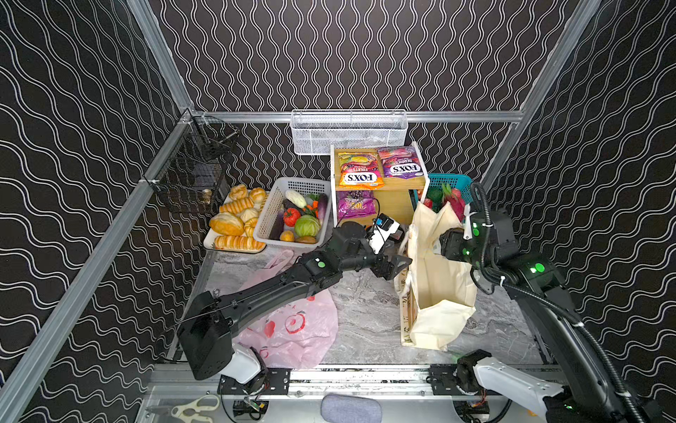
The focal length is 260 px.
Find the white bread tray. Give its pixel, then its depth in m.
(210, 242), 1.052 m
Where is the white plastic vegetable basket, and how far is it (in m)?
(294, 212), 1.071 m
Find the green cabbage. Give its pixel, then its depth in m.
(307, 225), 1.006 m
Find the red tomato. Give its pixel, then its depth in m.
(290, 215), 1.063 m
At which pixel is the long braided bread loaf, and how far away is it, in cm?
(222, 241), 103.3 cm
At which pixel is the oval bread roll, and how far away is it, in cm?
(226, 224), 106.2 cm
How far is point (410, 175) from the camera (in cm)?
80.1
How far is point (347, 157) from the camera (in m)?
0.825
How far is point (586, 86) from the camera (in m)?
0.716
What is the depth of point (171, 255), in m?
0.862
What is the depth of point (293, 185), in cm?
116.4
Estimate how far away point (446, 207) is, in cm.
81.2
